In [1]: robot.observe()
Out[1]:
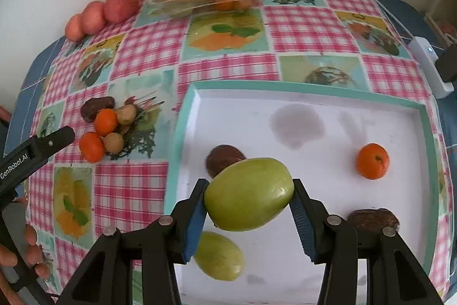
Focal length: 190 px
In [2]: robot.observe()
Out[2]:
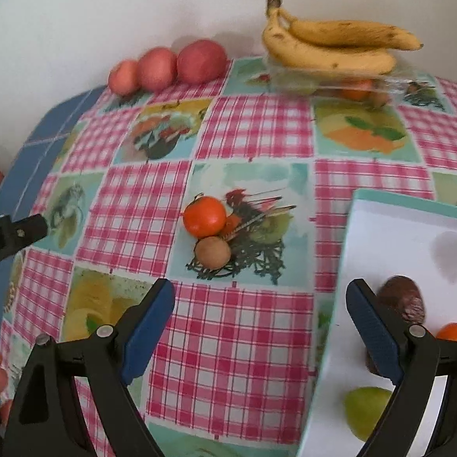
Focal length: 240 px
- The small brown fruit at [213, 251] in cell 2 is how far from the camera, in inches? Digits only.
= 7.0
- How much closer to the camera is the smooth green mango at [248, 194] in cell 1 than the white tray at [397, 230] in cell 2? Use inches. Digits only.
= 3.6
